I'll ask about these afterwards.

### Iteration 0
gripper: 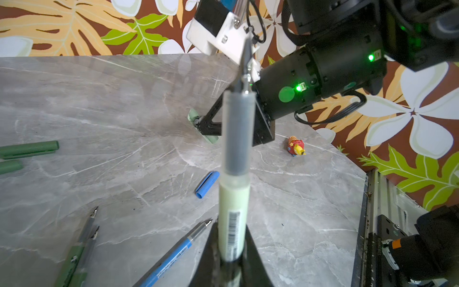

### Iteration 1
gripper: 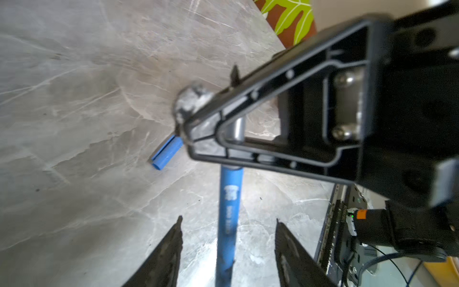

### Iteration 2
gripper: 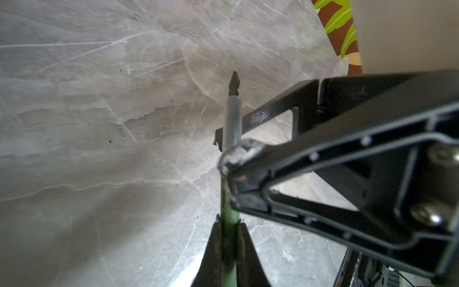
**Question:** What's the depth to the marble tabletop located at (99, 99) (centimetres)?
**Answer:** around 14.5cm

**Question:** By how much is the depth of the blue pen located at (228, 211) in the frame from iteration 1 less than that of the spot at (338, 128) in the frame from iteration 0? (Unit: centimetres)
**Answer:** 50.7cm

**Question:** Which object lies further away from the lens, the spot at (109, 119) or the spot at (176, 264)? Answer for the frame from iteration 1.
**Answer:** the spot at (109, 119)

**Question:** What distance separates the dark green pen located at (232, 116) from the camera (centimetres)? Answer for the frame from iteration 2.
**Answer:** around 8.7cm

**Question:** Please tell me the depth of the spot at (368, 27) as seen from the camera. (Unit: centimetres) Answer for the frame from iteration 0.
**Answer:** around 13.2cm

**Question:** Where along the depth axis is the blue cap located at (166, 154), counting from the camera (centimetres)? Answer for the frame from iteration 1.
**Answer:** around 19.4cm

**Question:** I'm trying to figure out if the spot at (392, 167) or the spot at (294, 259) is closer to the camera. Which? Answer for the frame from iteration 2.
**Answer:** the spot at (392, 167)

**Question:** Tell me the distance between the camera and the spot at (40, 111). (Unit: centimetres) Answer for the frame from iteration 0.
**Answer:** around 26.9cm

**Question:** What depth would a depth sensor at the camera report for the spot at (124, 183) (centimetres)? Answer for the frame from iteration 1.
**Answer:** around 17.1cm

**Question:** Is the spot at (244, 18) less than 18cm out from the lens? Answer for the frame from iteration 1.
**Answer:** no

